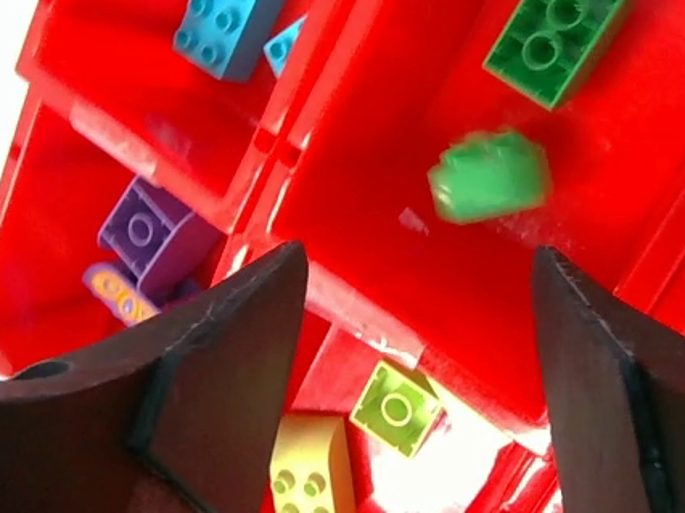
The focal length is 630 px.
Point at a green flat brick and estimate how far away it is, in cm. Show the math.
Location: (558, 28)
Edge pixels: (518, 4), (600, 55)
Size in the image = √((600 − 518)² + (55 − 4)²) = 97 px
Physical size ≈ 3.4 cm
Depth = focal length × physical size / size in the image = 630 × 3.4 / 97 = 22.1 cm
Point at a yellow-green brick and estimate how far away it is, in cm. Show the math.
Location: (397, 407)
Edge pixels: (366, 386), (433, 429)
Size in the image = √((433 − 366)² + (429 − 386)²) = 80 px
Physical size ≈ 3.2 cm
Depth = focal length × physical size / size in the image = 630 × 3.2 / 80 = 25.2 cm
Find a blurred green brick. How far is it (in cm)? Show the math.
Location: (491, 177)
Edge pixels: (431, 187), (546, 164)
Size in the image = √((546 − 431)² + (187 − 164)²) = 117 px
Physical size ≈ 4.1 cm
Depth = focal length × physical size / size in the image = 630 × 4.1 / 117 = 22.1 cm
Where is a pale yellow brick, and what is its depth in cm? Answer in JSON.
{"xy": [311, 475], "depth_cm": 27.5}
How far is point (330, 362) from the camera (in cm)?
28.9
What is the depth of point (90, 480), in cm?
6.1
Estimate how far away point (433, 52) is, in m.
0.232
